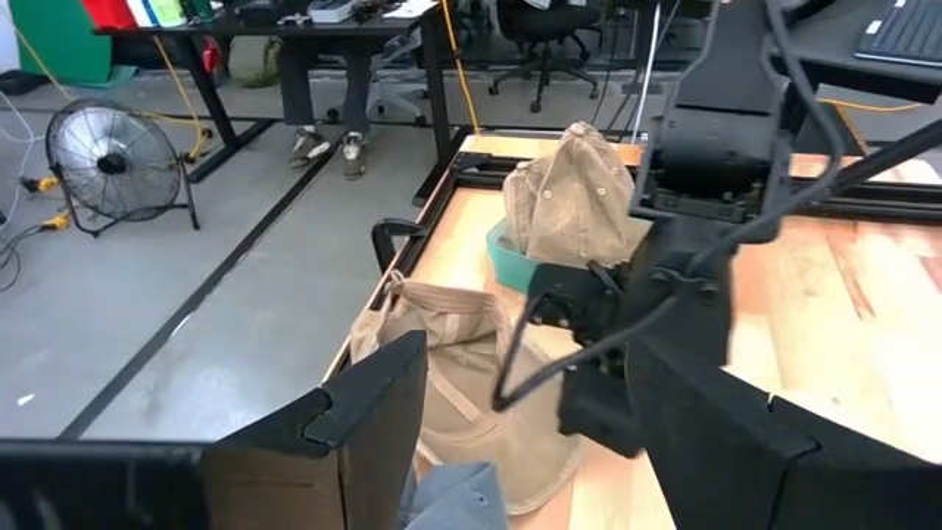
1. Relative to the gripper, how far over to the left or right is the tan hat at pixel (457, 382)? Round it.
3 cm to the left.
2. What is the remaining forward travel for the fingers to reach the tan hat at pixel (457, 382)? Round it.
Still 34 cm.
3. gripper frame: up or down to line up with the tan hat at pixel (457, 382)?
Move down.
